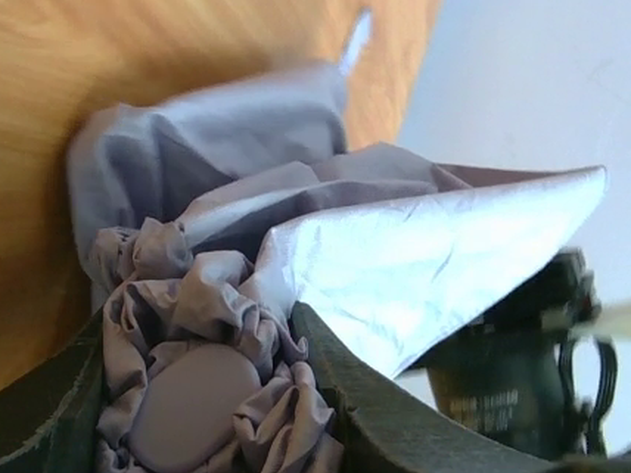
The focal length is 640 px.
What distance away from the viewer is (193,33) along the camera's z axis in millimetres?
178

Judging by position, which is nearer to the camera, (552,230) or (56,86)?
(56,86)

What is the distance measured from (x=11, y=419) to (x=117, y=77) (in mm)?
93

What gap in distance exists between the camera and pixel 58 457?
0.07m

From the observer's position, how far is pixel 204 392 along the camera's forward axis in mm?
98

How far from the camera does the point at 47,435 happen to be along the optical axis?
0.07 m

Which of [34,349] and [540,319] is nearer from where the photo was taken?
[34,349]

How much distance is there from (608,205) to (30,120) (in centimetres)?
79.0

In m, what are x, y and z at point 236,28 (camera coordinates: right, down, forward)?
(-0.026, -0.068, 0.206)

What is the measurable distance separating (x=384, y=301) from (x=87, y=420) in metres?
0.09

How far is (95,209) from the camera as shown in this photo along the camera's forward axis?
134 millimetres

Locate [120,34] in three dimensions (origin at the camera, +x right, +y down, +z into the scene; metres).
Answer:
(-0.045, -0.047, 0.142)

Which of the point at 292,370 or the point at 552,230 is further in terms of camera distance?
the point at 552,230

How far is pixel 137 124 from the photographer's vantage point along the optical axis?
13.4 cm

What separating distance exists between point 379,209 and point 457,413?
0.593ft

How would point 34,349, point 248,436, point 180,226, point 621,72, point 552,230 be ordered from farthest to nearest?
point 621,72 > point 552,230 > point 34,349 > point 180,226 > point 248,436

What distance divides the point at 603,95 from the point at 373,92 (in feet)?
1.38

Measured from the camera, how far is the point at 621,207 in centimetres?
80.1

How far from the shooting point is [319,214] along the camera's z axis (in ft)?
0.44

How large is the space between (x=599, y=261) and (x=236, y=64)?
687 millimetres

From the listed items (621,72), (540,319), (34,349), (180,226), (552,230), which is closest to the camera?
(180,226)

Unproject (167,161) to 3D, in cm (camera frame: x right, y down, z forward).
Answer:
(-3.4, -1.7, 14.1)

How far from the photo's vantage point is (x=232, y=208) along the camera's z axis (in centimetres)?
12.9
